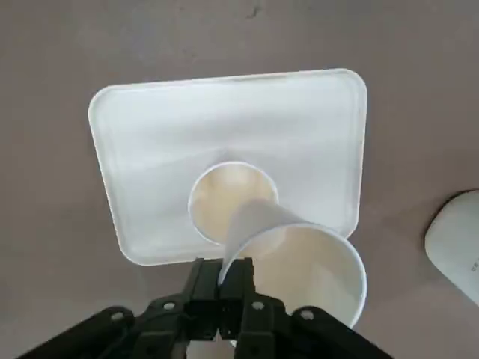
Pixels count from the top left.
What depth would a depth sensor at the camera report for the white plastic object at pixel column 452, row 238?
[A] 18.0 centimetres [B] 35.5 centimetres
[B] 35.5 centimetres
